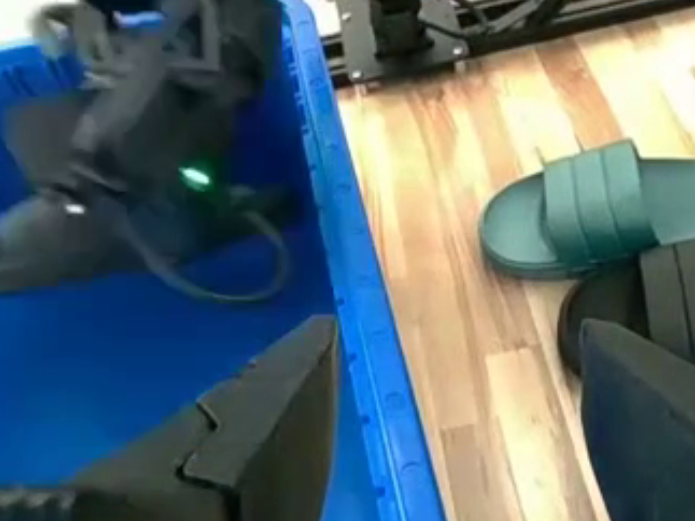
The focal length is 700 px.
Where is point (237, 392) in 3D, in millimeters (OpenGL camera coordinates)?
(-12, -15, -80)

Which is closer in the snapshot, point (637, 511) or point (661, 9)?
point (637, 511)

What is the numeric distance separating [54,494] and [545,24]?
760 mm

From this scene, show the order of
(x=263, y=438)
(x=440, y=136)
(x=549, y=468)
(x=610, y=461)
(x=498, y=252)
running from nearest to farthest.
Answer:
1. (x=263, y=438)
2. (x=610, y=461)
3. (x=549, y=468)
4. (x=498, y=252)
5. (x=440, y=136)

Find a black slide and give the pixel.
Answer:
(18, 244)

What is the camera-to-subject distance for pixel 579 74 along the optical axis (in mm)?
680

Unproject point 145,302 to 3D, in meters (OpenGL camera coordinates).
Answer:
(-0.164, -0.034, -0.588)

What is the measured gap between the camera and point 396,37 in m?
0.713

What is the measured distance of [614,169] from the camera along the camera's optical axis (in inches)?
19.76

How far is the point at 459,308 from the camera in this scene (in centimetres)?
54.9

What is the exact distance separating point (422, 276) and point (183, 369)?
20.0cm

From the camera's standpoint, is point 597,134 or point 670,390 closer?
point 670,390

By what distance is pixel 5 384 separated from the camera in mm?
570

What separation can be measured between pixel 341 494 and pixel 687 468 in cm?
40.7

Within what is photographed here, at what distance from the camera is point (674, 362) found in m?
0.085

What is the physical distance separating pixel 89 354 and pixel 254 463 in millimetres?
545

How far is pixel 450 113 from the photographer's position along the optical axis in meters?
0.683

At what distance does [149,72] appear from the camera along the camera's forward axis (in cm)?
35.8
